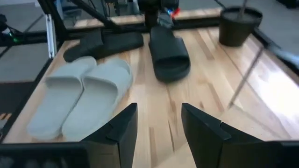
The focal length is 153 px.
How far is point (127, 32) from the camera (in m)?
0.601
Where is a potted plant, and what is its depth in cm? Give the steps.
Pixel: (241, 26)
Edges: (221, 11), (249, 35)
Span in pixels = sqrt((249 - 221)^2 + (35 - 11)^2) = 37 px
Real span ≈ 11.6 cm
Depth = focal length * real span / span in pixels = 153 * 11.6 / 37 = 48.0 cm
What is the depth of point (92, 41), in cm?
48.6
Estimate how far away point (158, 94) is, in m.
0.390
